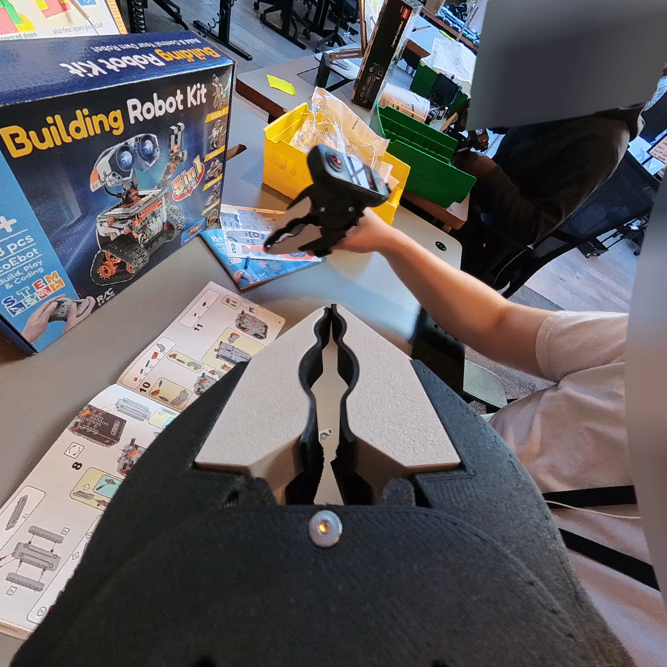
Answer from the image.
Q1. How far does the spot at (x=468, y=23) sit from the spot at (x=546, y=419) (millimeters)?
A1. roughly 3865 mm

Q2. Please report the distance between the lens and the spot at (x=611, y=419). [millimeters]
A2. roughly 313 mm

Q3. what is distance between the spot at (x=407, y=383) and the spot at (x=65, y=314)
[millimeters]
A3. roughly 378 mm

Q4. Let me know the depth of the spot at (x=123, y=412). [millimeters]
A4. roughly 284 mm

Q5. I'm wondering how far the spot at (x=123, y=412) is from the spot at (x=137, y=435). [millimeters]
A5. roughly 28 mm

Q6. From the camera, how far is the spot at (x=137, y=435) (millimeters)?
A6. roughly 279 mm

